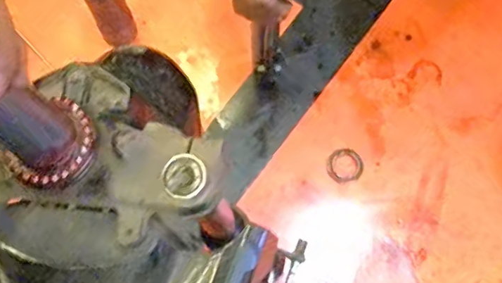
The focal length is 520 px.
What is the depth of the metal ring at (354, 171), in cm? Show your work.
Edges: (326, 165), (363, 165)
True size ≈ 5.4 cm
Size in the image = 363 - 326 = 37 px
Depth = focal length * true size / size in the image = 520 * 5.4 / 37 = 75.9 cm
